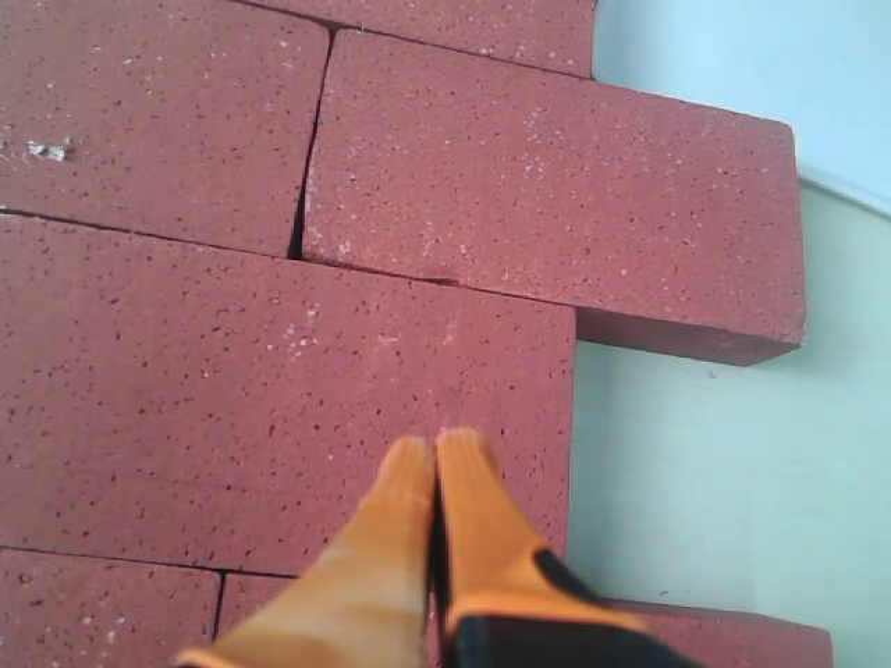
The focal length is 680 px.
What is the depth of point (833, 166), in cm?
40.9
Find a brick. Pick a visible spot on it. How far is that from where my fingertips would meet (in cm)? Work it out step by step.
Where the fingertips would meet: pixel (440, 485), depth ~ 12.0 cm
Brick: pixel (280, 404), depth ~ 26.6 cm
Ahead = object depth - fingertip depth = 26.6 - 12.0 = 14.6 cm
Right of the fingertips ~ -6.3 cm
Down from the fingertips ~ 0.7 cm
Straight-line distance = sqrt(ahead**2 + right**2 + down**2) = sqrt(14.6**2 + (-6.3)**2 + 0.7**2) = 15.9 cm
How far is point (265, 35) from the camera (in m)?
0.31
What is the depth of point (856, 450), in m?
0.36
